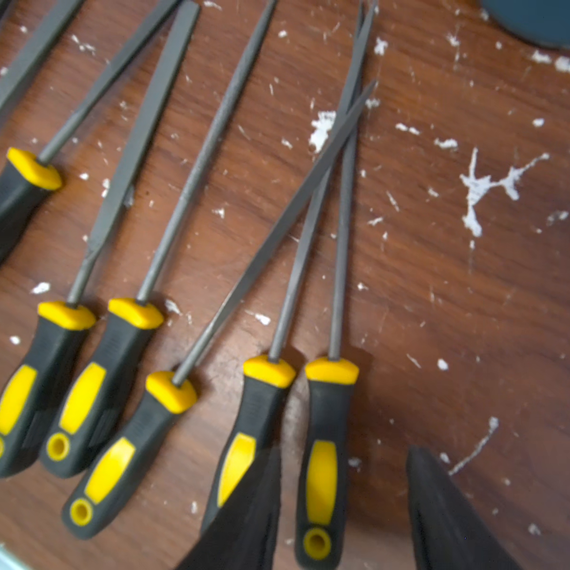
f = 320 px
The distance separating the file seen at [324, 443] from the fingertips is 1 centimeter.
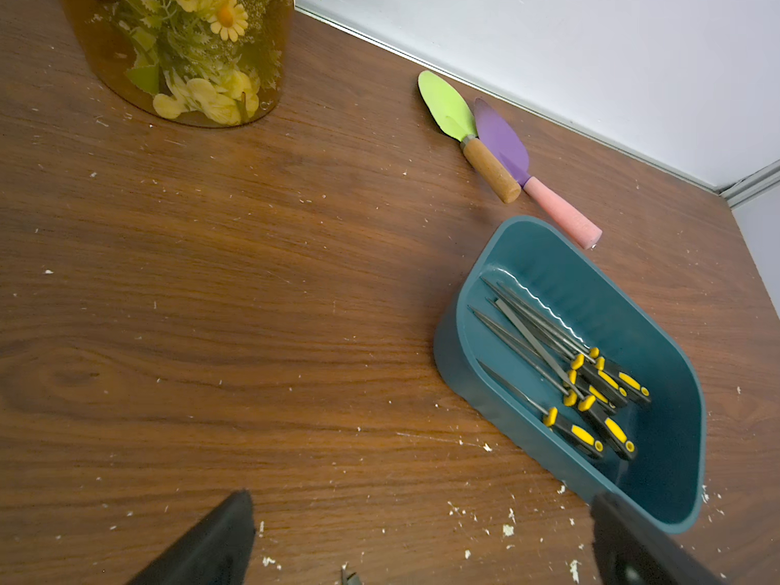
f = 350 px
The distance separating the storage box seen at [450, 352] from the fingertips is 16 centimeters.
